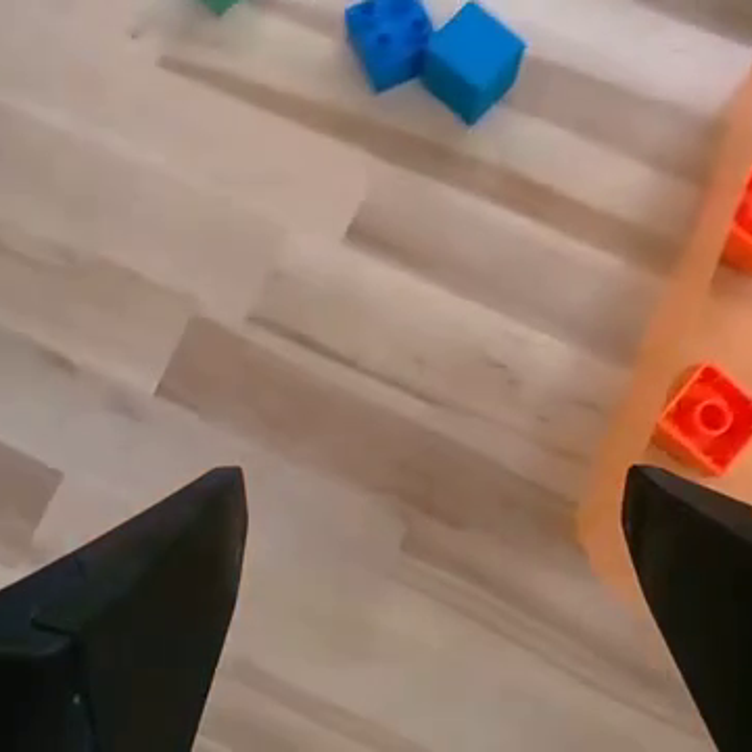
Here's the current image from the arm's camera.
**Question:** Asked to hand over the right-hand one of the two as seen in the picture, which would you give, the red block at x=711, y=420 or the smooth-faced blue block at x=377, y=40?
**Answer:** The red block.

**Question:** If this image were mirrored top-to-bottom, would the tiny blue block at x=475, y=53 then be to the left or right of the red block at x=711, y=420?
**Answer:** Left.

